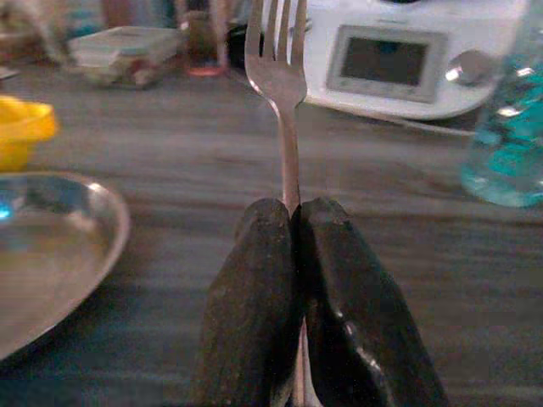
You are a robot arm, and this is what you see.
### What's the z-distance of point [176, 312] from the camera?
176 millimeters

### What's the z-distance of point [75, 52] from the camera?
452 millimeters

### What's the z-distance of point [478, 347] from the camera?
164 millimeters

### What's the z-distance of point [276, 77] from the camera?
134 millimeters

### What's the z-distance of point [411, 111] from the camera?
368 millimeters

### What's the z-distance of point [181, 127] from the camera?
377 millimeters

